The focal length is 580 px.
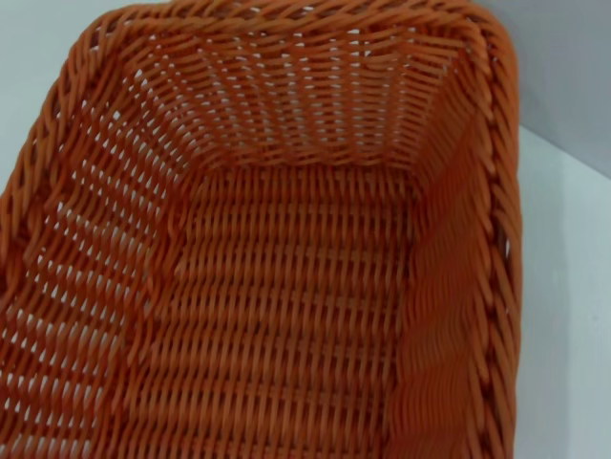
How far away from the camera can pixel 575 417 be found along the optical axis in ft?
0.943

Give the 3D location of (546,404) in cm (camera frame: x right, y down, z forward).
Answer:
(11.7, 8.7, 29.3)

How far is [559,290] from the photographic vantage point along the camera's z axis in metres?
0.322

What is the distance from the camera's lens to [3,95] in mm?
438

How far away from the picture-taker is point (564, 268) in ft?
1.075

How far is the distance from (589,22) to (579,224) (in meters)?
0.118

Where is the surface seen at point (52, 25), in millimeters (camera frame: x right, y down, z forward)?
(-205, -163, 463)

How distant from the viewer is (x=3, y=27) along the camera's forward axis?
18.67 inches

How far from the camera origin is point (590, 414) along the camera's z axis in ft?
0.942

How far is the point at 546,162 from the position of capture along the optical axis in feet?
1.172

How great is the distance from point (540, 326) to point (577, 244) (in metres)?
0.055

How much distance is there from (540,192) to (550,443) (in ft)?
0.471

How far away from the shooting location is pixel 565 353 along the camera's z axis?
11.96 inches

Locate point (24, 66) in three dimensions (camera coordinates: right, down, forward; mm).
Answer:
(-221, -126, 448)

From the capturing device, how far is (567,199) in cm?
34.6
